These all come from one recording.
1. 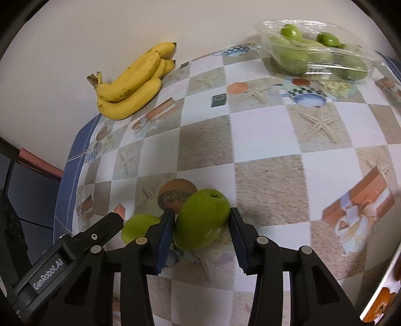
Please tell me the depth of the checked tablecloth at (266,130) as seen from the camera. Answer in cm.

14.0

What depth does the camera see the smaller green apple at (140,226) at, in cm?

13.2

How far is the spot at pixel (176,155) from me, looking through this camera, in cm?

18.0

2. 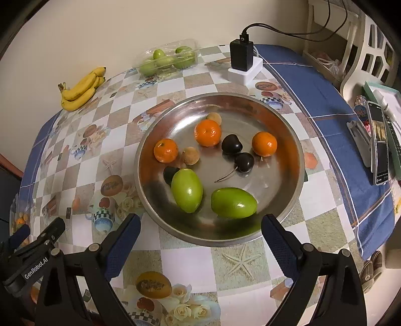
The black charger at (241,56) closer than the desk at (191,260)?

no

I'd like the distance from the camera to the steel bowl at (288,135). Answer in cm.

18.8

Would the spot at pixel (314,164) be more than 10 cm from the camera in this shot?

yes

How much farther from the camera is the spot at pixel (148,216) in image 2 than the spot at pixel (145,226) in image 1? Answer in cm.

6.9

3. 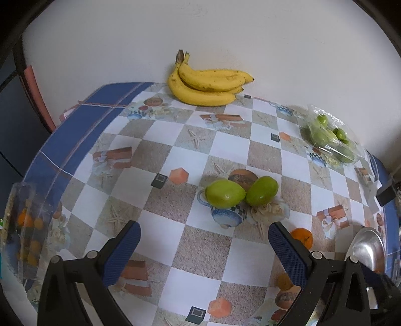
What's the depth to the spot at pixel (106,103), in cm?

35.4

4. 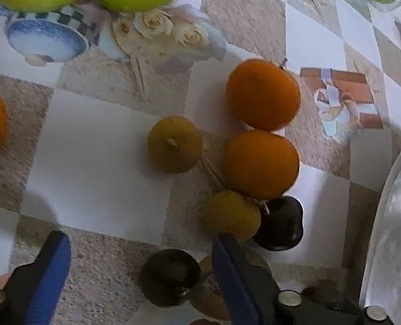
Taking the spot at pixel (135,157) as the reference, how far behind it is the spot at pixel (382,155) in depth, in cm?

8.9

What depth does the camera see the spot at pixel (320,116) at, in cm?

20.1

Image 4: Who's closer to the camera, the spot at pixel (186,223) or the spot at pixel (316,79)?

spot at pixel (186,223)

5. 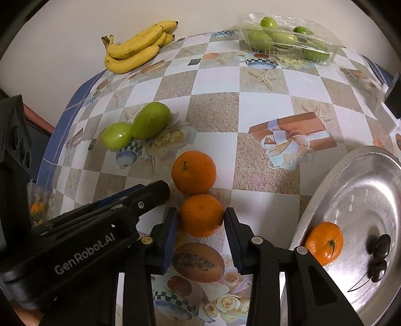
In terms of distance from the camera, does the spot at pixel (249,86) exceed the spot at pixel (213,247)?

yes

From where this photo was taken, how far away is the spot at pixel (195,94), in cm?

19.0

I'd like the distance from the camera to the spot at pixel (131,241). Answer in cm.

6.9

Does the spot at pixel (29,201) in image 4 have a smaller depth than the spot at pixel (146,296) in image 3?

yes

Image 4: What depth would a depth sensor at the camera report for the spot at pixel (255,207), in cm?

14.1

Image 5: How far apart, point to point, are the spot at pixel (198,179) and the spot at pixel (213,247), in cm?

6.4

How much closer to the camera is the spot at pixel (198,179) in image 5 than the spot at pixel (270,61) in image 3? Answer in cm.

16.3

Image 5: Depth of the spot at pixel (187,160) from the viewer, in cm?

12.5

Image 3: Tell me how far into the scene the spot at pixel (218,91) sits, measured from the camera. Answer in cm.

31.0

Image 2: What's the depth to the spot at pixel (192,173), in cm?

18.1

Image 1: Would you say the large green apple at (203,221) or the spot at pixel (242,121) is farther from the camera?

spot at pixel (242,121)

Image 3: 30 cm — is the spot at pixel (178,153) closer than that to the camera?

yes

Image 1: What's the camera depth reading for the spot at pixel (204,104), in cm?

19.0

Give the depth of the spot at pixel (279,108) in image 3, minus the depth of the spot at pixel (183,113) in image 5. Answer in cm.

17.4

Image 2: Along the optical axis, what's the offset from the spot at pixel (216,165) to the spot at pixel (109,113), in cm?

10.0

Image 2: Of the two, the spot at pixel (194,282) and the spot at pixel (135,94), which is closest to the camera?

spot at pixel (194,282)

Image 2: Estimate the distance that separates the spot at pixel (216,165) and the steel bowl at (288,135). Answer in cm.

11.5

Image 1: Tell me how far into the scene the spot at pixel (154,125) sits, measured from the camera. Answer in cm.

22.1

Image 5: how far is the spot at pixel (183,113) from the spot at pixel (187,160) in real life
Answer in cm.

9.1

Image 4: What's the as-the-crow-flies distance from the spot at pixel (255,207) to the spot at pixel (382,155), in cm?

16.0

